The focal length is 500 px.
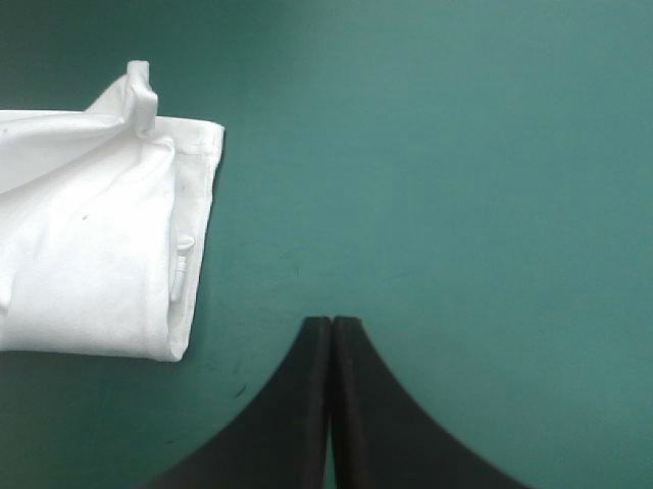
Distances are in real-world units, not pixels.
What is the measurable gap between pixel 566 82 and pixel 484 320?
164 mm

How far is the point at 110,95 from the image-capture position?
12.77 inches

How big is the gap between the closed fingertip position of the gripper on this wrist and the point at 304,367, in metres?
0.03

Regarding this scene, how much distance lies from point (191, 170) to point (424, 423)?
0.26 metres

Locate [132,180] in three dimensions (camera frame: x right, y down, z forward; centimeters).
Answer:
(-11.4, -2.4, 30.0)

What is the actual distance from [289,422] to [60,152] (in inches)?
11.23

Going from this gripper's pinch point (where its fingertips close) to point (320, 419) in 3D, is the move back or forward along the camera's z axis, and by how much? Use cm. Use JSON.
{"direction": "back", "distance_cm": 4.3}

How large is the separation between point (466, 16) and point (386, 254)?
0.17 m

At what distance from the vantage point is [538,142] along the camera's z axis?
31.3 cm

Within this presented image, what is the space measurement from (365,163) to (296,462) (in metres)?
0.26

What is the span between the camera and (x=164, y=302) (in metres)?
0.27

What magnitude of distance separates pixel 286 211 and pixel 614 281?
0.632ft

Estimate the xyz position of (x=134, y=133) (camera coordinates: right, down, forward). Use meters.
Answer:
(-0.117, -0.053, 0.310)

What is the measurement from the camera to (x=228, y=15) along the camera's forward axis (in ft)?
1.15

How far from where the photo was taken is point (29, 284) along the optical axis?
27.7 centimetres

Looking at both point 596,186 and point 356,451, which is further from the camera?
point 596,186

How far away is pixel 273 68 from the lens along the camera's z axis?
0.34 metres

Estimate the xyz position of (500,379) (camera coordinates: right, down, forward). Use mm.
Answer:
(95, 86, 274)

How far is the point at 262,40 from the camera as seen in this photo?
343 millimetres

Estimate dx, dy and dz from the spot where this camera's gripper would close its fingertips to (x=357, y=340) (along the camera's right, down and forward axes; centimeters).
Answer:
(0.5, -0.7, -1.7)

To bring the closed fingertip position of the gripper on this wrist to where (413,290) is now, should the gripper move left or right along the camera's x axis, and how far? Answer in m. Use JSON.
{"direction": "right", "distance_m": 0.049}

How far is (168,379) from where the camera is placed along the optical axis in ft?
0.92

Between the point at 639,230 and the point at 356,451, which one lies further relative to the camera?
the point at 639,230

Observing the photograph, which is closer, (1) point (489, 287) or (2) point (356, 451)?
(2) point (356, 451)

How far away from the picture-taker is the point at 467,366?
0.907 ft
